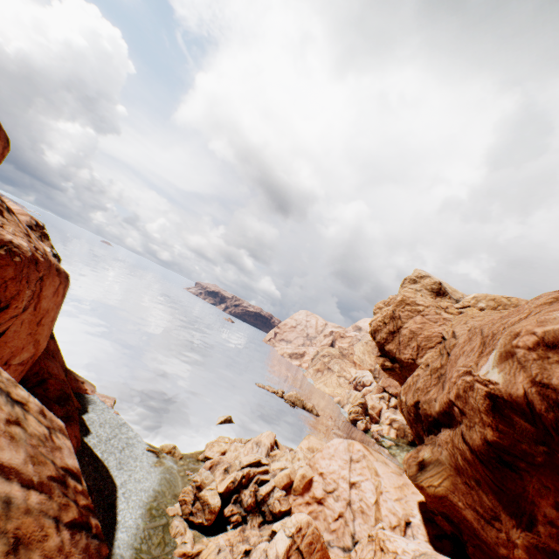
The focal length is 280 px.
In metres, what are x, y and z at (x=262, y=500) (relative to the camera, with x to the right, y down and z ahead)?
(-1.47, 19.01, 24.09)

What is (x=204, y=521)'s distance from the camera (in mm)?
21375

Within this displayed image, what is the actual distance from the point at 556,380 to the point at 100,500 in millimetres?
26893

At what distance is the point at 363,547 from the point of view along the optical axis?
19.8m

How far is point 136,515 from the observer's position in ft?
64.3

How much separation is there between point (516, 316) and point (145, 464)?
99.9ft

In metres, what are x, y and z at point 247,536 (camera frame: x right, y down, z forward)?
(-2.47, 19.90, 21.62)

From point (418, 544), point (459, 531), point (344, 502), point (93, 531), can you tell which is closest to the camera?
point (93, 531)

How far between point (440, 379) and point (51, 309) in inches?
1121

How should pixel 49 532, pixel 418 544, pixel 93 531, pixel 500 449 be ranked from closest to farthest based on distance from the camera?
1. pixel 49 532
2. pixel 93 531
3. pixel 500 449
4. pixel 418 544

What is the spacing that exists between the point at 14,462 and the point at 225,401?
50.9 meters

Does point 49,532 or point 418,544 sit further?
point 418,544

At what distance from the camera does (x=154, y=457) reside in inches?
1067

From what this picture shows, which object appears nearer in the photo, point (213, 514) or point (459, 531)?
point (459, 531)

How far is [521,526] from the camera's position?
12.7m

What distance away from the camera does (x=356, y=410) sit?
7688 cm

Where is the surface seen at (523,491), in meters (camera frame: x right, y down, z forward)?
(10.86, 9.42, 12.43)

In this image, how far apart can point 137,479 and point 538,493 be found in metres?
26.1

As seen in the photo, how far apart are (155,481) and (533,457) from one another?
26.1m

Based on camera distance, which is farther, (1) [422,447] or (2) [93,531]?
(1) [422,447]

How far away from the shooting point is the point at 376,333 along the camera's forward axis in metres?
56.8

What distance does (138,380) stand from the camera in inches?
1652

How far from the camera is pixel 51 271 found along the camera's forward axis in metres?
18.9
